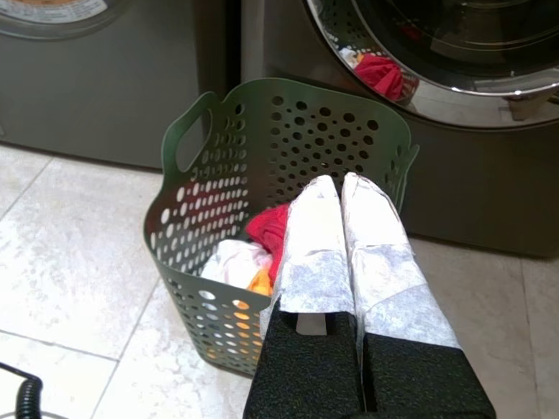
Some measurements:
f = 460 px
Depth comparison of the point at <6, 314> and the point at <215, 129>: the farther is the point at <6, 314>.
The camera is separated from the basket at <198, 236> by 70 cm.
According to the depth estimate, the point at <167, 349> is 75 cm from the camera.
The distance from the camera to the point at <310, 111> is 75 cm.
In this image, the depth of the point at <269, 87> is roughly 73 cm.
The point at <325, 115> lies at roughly 74 cm from the camera.
